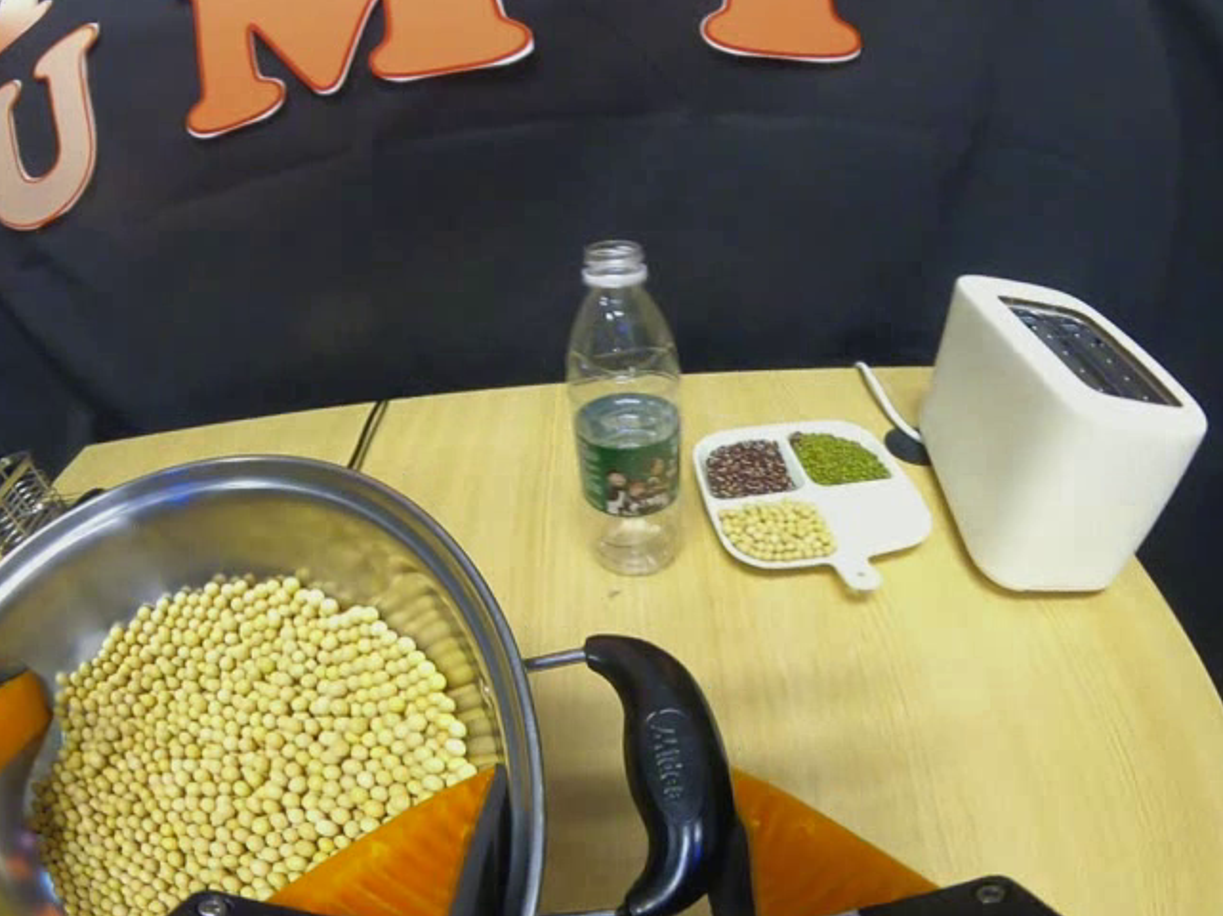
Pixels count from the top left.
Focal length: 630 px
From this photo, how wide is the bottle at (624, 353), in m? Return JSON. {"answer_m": 0.054}
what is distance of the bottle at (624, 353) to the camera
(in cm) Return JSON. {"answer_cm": 28.6}
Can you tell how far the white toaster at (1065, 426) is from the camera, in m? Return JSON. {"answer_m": 0.246}
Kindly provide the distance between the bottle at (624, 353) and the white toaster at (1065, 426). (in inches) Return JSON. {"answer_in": 9.2}
